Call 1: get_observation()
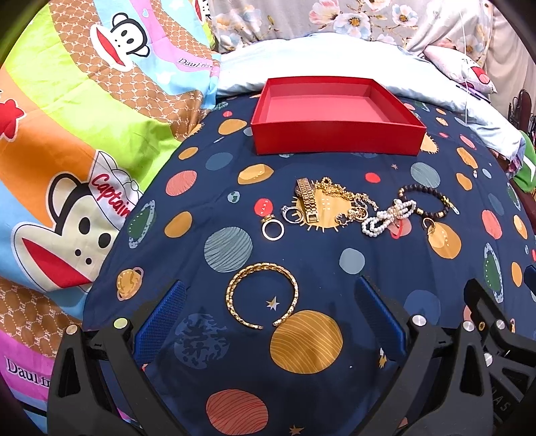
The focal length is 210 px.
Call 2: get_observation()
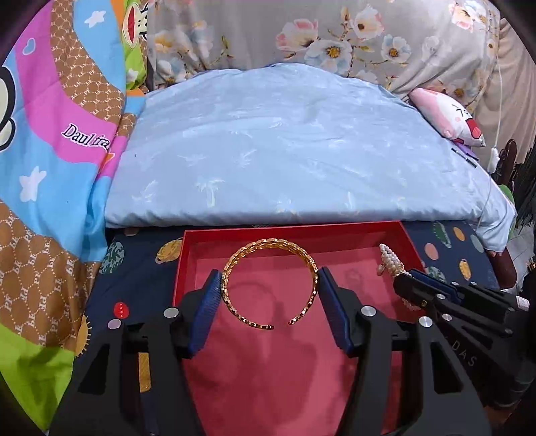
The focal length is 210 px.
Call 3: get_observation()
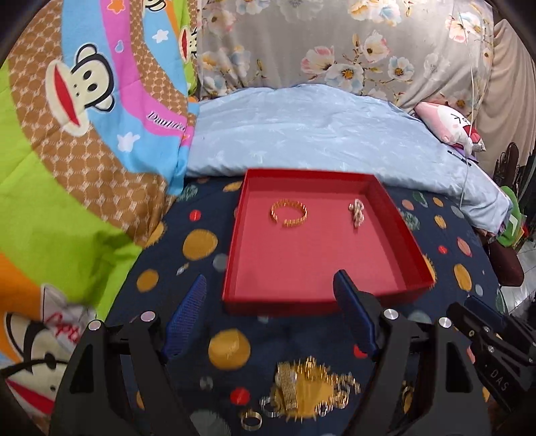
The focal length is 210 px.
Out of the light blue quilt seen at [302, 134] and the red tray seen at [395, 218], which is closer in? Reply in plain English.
The red tray is in front.
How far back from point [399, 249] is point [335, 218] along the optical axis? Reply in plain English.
About 7.1cm further away.
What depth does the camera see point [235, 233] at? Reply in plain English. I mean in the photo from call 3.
Estimated at 24.5cm.
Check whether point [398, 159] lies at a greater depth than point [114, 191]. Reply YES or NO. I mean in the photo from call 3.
YES.
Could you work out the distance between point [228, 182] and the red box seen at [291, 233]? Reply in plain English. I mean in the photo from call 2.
Looks like 10.7cm.
